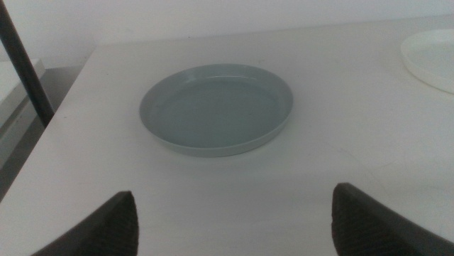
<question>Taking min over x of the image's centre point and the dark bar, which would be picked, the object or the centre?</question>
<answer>the object</answer>
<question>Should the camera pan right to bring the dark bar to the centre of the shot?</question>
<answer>no</answer>
